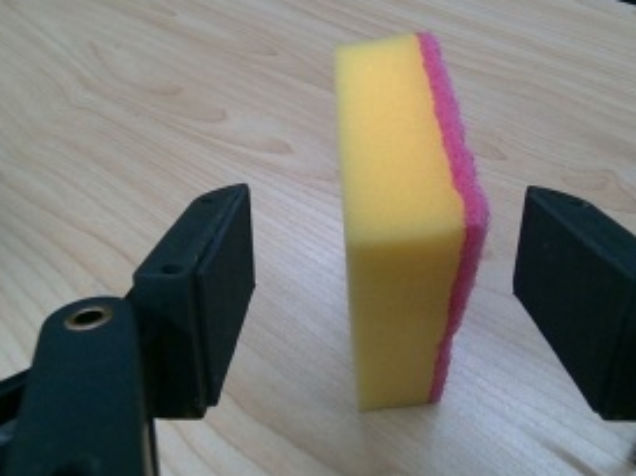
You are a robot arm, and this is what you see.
Give your best guess for how wide the sponge is. Tell me briefly.
Side to side, the width of the sponge is about 1.1 inches.
Quick one: depth of the sponge? Tell me briefly.
Along the camera's viewing axis, the sponge is 4.0 inches out.
